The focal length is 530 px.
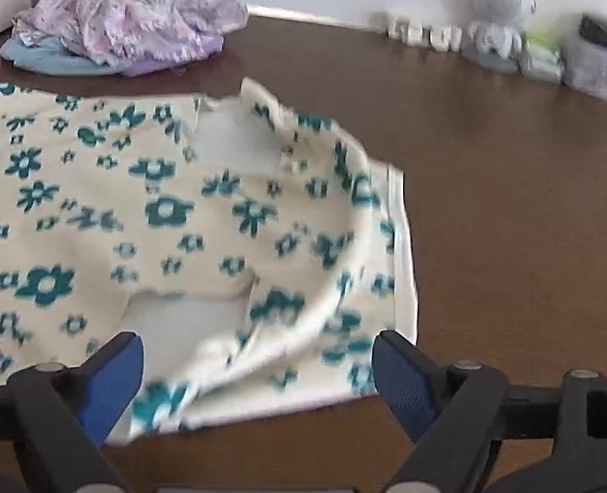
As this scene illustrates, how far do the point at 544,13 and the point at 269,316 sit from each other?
662mm

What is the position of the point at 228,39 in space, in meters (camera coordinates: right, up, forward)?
(-0.090, 0.253, 0.619)

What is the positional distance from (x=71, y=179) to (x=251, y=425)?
21.4 cm

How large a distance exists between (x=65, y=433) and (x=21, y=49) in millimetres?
567

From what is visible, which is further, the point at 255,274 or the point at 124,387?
the point at 255,274

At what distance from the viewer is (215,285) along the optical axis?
0.918 ft

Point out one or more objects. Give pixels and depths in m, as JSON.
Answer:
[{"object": "brown table", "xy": [583, 229], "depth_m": 0.373}, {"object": "crumpled clothes", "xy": [131, 24], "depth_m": 0.497}]

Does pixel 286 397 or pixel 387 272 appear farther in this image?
pixel 387 272

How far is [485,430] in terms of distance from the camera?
0.248 feet

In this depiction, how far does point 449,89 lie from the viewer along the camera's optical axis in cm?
56.7

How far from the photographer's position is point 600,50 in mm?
612

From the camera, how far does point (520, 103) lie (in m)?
0.563

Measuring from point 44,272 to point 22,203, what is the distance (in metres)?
0.073

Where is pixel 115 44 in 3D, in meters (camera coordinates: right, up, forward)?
(-0.184, 0.199, 0.481)

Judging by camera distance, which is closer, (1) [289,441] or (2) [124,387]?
(2) [124,387]

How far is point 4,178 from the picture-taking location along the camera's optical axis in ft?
1.092

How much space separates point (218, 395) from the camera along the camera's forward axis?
216mm

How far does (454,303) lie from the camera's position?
0.295 m
